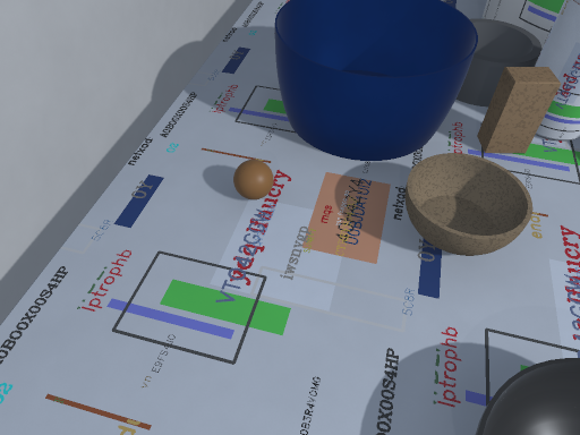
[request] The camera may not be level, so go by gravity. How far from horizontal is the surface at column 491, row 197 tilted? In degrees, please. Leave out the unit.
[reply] 61
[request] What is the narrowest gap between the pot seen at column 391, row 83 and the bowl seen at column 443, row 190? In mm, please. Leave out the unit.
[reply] 36
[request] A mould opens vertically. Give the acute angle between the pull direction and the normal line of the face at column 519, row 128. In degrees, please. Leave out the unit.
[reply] 90
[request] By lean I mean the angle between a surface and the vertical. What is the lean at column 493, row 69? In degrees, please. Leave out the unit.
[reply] 0
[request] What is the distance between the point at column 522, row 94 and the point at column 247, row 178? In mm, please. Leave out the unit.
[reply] 230
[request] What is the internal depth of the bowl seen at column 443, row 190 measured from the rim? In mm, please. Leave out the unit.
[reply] 32
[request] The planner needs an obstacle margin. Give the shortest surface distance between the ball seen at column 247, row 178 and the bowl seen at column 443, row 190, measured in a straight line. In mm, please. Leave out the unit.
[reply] 100
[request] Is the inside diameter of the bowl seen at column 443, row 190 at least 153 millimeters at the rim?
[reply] No.
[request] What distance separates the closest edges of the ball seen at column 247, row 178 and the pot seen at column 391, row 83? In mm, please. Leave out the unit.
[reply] 57
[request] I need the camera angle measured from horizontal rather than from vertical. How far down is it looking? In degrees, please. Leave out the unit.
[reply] 48
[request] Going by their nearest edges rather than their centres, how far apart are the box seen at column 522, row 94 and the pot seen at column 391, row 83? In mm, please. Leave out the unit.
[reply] 27
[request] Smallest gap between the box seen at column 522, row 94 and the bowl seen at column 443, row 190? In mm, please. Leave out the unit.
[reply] 61
